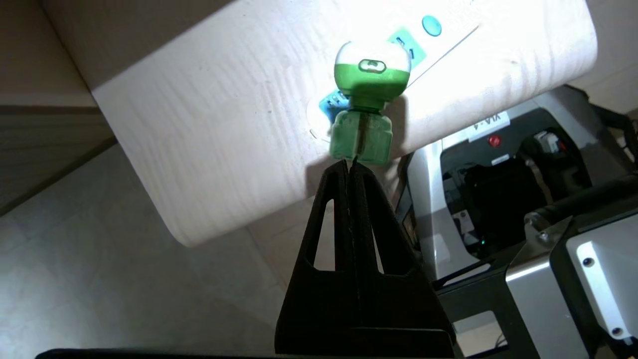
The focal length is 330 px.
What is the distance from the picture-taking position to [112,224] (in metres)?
1.36

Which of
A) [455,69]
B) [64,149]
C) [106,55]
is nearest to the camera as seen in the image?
[455,69]

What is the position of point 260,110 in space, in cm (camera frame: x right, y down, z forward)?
(-6.1, -7.5, 33.8)

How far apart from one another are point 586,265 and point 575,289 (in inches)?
1.36

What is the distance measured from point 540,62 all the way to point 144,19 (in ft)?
1.26

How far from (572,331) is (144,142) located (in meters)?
0.54

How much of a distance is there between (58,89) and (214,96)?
5.89 inches

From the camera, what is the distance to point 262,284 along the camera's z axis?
1.35 m

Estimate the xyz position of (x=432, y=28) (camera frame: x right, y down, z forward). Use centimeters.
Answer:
(9.4, -12.8, 27.0)

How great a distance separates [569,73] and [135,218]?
145.8cm

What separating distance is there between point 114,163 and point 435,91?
52.27 inches

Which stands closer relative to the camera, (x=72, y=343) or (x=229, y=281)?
(x=229, y=281)

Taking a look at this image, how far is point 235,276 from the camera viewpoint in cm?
135.8

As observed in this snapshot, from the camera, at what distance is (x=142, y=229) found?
134.7 centimetres

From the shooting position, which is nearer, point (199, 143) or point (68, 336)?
point (199, 143)

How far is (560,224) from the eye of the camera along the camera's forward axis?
0.41 metres

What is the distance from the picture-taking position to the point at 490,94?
303 mm

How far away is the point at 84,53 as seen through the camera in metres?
0.35

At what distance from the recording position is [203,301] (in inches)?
55.80

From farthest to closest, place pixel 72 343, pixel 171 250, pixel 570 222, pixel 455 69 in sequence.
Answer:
pixel 72 343 → pixel 171 250 → pixel 570 222 → pixel 455 69

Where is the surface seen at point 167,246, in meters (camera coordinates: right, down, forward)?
(-0.633, 0.267, 1.352)

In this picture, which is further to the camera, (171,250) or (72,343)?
(72,343)

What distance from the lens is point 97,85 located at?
353mm
